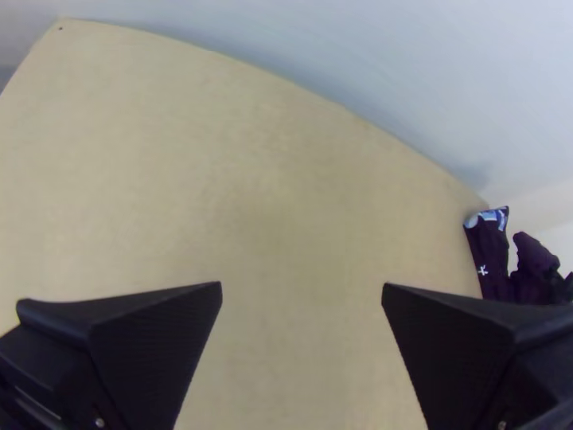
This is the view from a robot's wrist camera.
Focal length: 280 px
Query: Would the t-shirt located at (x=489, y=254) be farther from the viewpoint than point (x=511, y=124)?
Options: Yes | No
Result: Yes
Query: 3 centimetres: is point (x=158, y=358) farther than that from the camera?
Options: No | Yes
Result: Yes
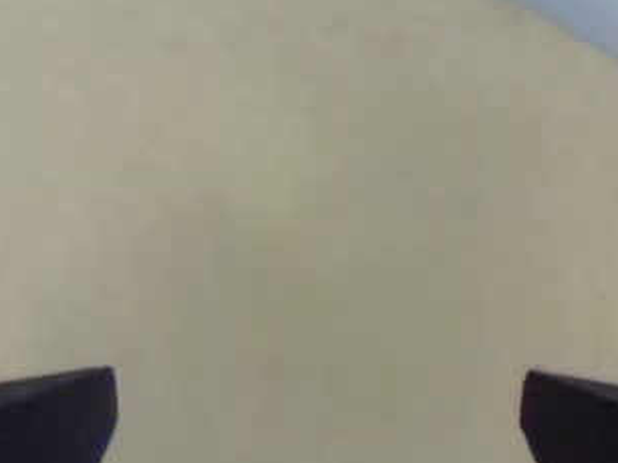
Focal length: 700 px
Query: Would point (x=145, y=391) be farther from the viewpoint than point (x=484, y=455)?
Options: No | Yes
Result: No
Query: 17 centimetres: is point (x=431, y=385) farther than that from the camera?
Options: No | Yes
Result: Yes
